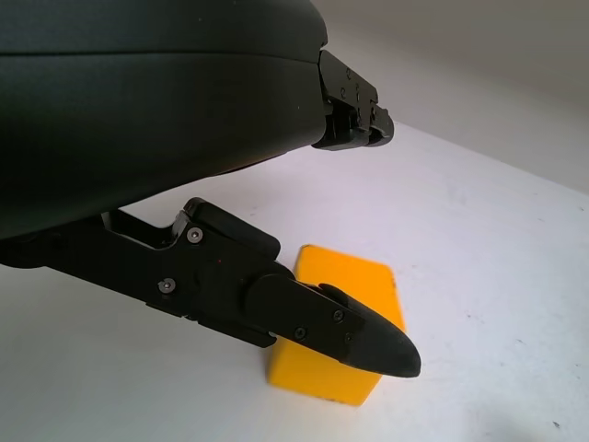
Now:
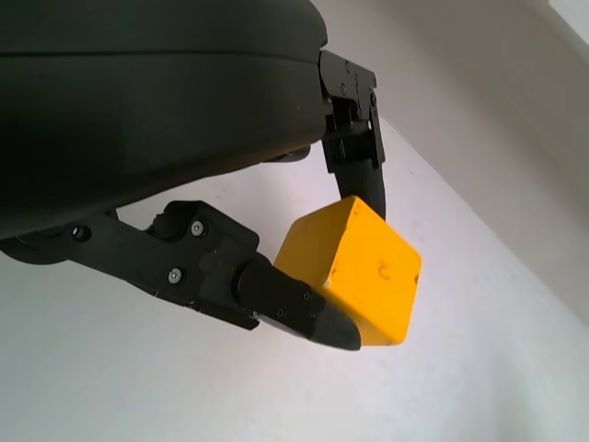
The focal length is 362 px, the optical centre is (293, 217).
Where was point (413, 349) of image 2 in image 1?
[502, 288]
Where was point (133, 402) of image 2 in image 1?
[239, 399]
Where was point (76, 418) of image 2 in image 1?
[192, 423]
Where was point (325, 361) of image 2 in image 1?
[413, 321]
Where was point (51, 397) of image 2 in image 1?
[163, 410]
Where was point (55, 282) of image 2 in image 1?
[135, 315]
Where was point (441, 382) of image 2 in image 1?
[548, 311]
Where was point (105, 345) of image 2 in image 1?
[196, 356]
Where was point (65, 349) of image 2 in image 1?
[162, 367]
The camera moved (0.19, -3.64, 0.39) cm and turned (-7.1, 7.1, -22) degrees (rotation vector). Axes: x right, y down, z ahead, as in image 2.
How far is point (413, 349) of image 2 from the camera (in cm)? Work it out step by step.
Same point in image 1: (502, 288)
Lens distortion: small
Without the rotation = (502, 288) rotated by (7.1, -7.1, 22) degrees = (413, 299)
Parallax in y = 299 − 349 = -50 px
Pixels from centre = 299 − 217 = 82 px
Depth = (focal length × move down − pixels from centre × move ahead) ÷ parallax = (362 × (-3.64) − 82 × 0.39) ÷ (-50) = (-1317.68 − 31.98) ÷ (-50) = -1349.66 ÷ (-50) = 27.0 cm
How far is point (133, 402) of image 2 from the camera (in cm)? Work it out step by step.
Same point in image 1: (239, 399)
Lens distortion: small
Without the rotation = (239, 399) rotated by (7.1, -7.1, 22) degrees = (141, 312)
Parallax in y = 312 − 402 = -90 px
Pixels from centre = 312 − 217 = 95 px
Depth = (focal length × move down − pixels from centre × move ahead) ÷ parallax = (362 × (-3.64) − 95 × 0.39) ÷ (-90) = (-1317.68 − 37.05) ÷ (-90) = -1354.73 ÷ (-90) = 15.1 cm
